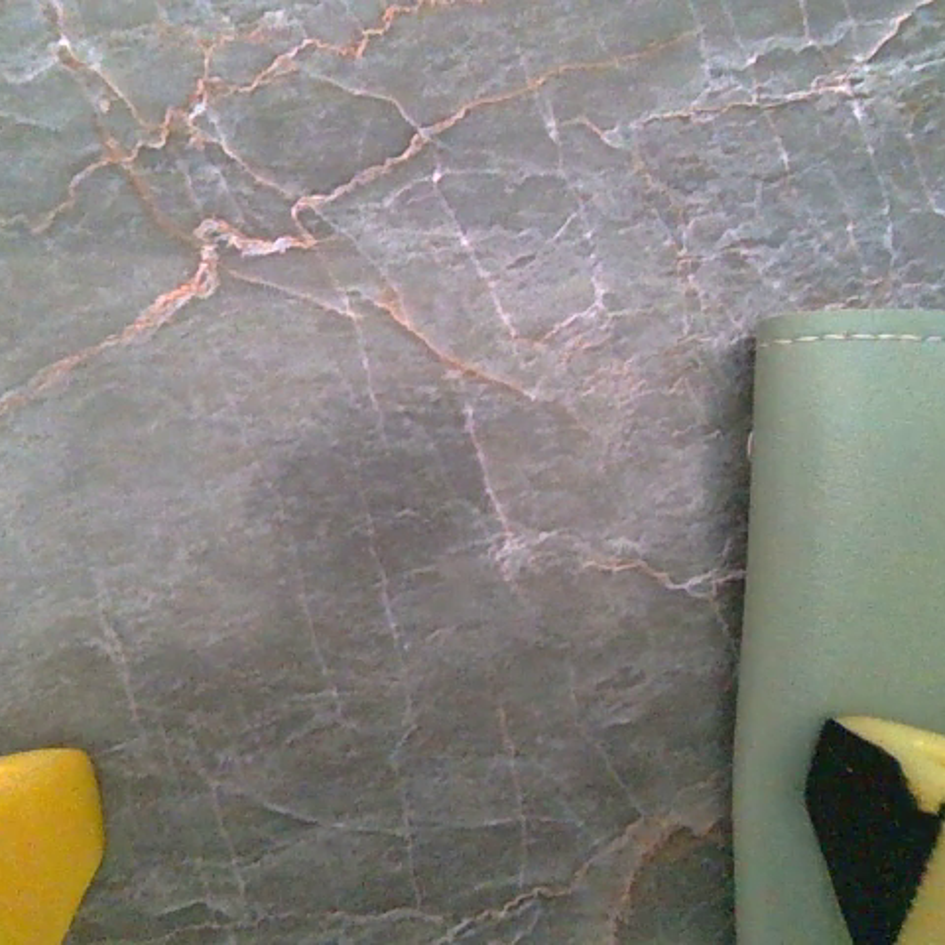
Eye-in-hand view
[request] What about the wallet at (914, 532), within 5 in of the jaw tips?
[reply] yes
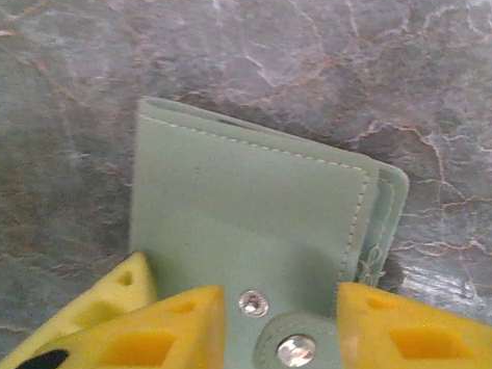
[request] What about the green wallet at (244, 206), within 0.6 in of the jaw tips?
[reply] no
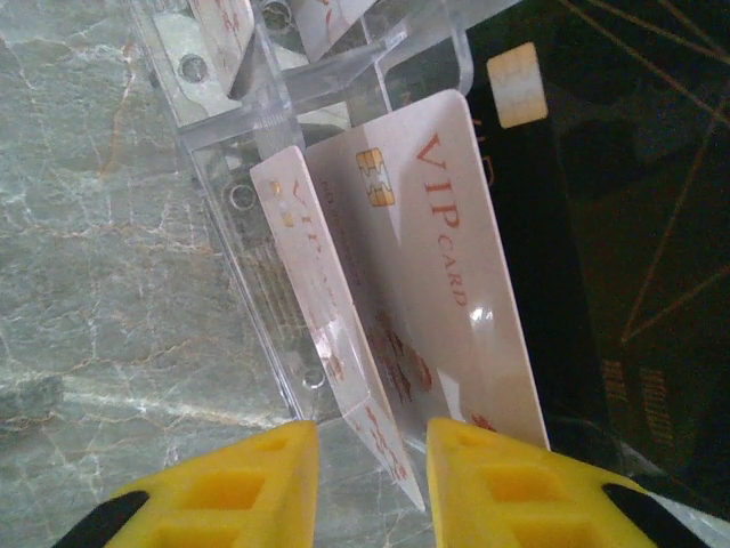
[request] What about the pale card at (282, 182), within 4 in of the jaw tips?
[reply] yes
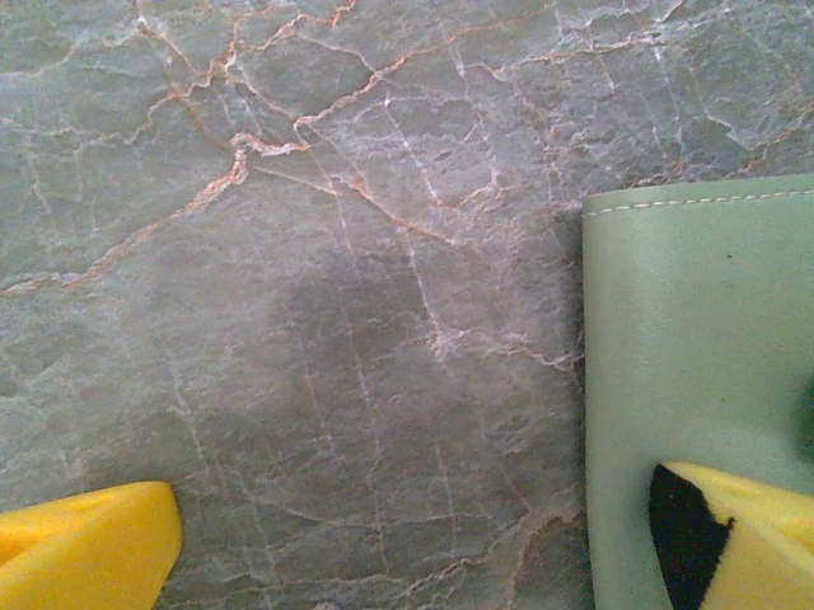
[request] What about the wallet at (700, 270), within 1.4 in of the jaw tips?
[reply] no
